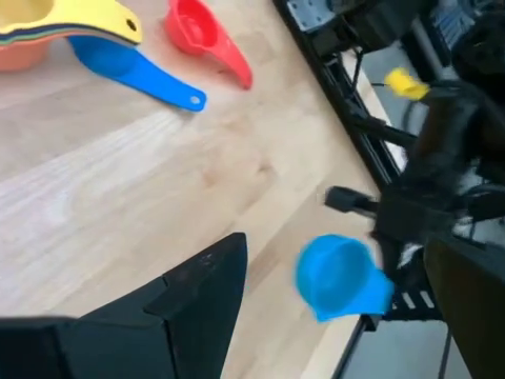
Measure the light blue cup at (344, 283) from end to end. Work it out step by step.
Actual span ≈ 6.6 cm
Edge pixels: (338, 234), (348, 314)
Apparent span = sqrt((348 - 338)^2 + (314 - 234)^2) = 81 px
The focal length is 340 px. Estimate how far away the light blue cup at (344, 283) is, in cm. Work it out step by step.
Distance from the camera = focal length * actual span / apparent span = 340 * 6.6 / 81 = 27.7 cm
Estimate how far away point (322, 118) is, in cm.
56.1
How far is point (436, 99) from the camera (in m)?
0.288
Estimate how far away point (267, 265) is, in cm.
39.8
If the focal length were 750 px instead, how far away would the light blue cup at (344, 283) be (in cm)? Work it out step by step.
Distance from the camera = focal length * actual span / apparent span = 750 * 6.6 / 81 = 61.1 cm
